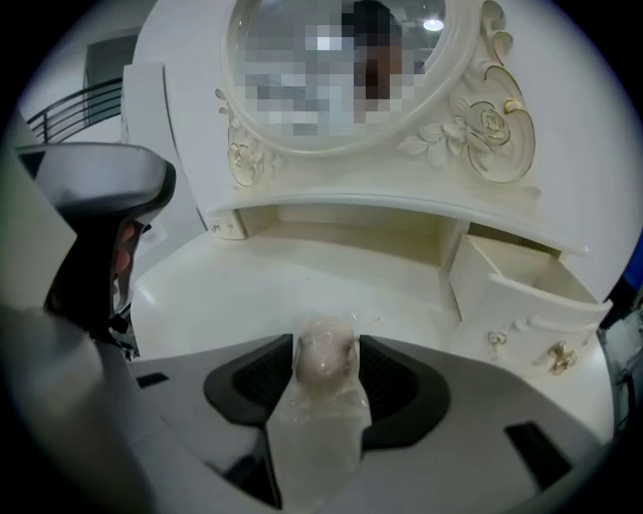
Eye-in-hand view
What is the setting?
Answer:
The gripper is in front of a white vanity table indoors.
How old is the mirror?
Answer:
can't tell from the photo
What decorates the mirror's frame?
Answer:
carved flowers and scrolls
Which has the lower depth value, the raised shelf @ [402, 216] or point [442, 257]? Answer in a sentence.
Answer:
Out of the raised shelf @ [402, 216] and point [442, 257], closest to the camera is point [442, 257].
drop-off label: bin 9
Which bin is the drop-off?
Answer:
bin 9
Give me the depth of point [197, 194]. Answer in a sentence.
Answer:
Looking through the camera, point [197, 194] is about 66.3 centimetres away.
